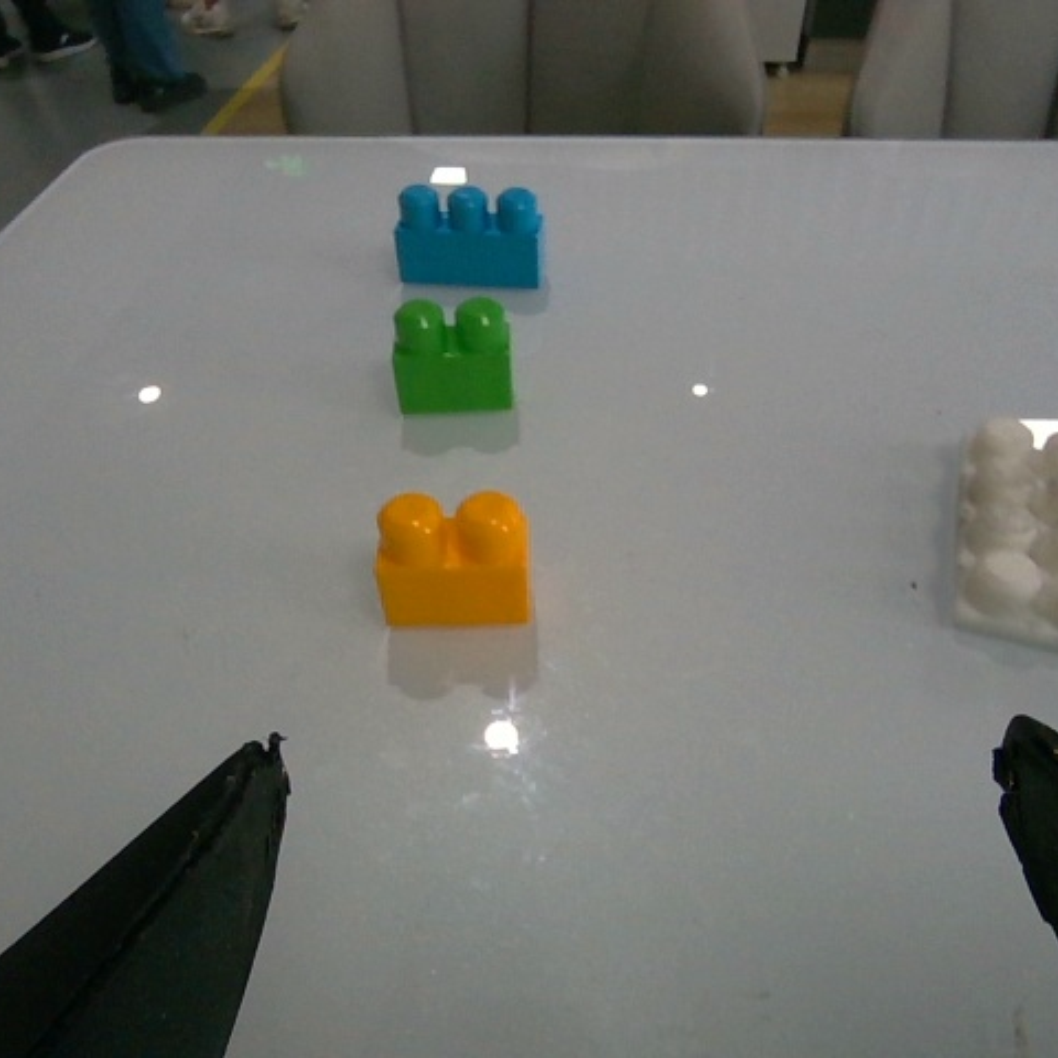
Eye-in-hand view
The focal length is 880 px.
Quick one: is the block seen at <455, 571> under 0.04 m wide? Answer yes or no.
no

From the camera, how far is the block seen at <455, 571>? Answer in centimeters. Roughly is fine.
36 cm

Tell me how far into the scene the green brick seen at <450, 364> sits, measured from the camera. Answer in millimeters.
470 mm

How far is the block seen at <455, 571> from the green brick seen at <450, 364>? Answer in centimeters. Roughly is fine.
15 cm

